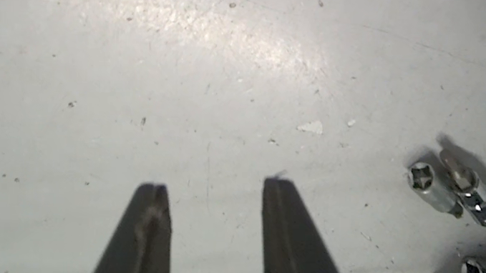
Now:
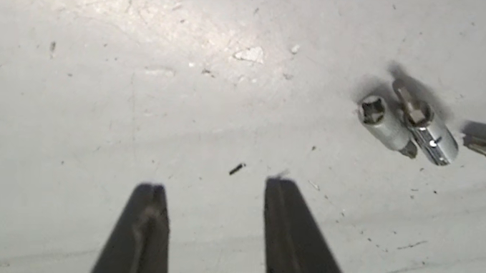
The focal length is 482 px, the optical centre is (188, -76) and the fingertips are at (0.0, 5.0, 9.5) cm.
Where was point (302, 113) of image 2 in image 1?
[356, 175]
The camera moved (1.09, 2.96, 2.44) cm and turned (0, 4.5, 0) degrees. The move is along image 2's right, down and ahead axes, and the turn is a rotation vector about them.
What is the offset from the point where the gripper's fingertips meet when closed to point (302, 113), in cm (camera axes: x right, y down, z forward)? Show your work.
Match in image 1: (356, 175)
Lens distortion: small, but non-square pixels can throw off triangulation
Depth by eye ≈ 16.5 cm
Right of the camera ≈ 3.9 cm
Down from the camera ≈ 6.1 cm
Offset = (right, down, depth) - fingertips = (3.9, 6.1, 16.5) - (0.0, 5.0, 9.5) = (3.9, 1.1, 7.0) cm
Between the fingers? no
